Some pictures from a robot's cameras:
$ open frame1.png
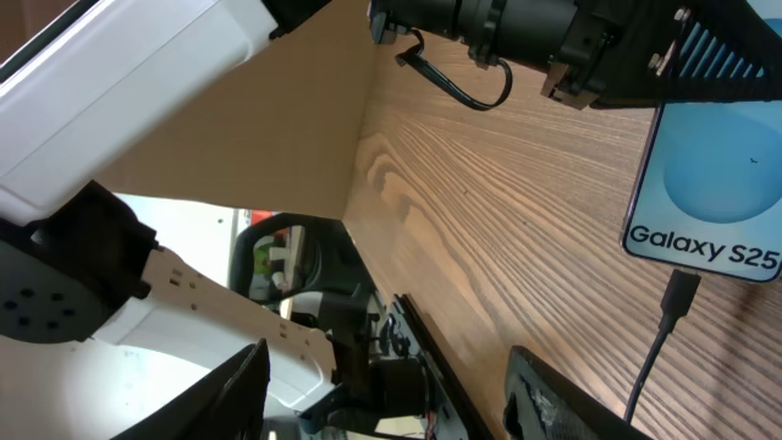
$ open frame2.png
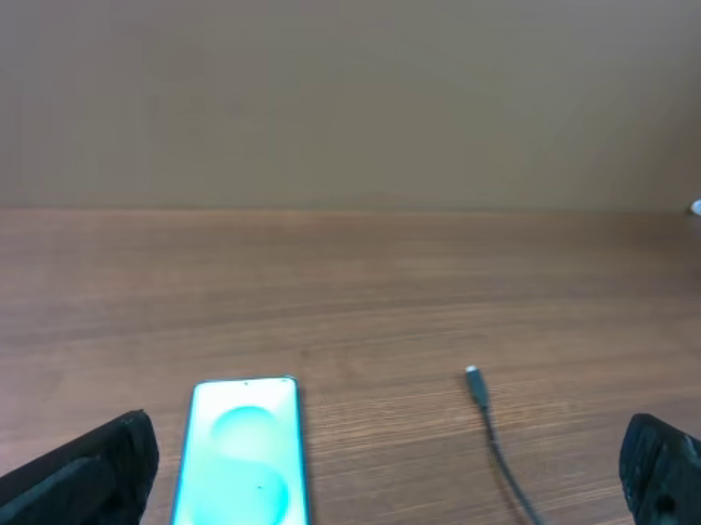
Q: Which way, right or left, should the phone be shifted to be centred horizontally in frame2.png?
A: right
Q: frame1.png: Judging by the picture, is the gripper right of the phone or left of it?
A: left
